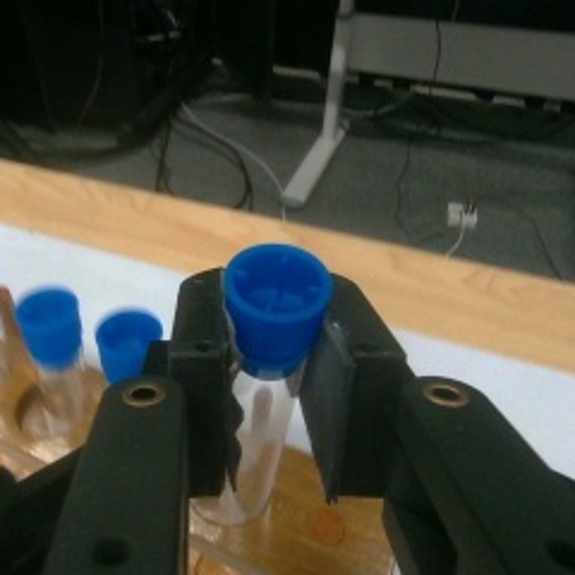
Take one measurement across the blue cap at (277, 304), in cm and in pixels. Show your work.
Actual size ≈ 2.1 cm
Edges: (277, 245), (277, 372)
Size in pixels = 372 - 245 = 127 px
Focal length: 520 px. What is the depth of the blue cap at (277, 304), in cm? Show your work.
Depth = focal length · actual size / size in pixels = 520 · 2.1 / 127 = 8.6 cm
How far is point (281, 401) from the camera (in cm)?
9.1
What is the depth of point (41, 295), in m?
0.138
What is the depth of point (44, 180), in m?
0.449
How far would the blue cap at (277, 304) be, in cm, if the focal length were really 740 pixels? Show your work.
Depth = focal length · actual size / size in pixels = 740 · 2.1 / 127 = 12.2 cm
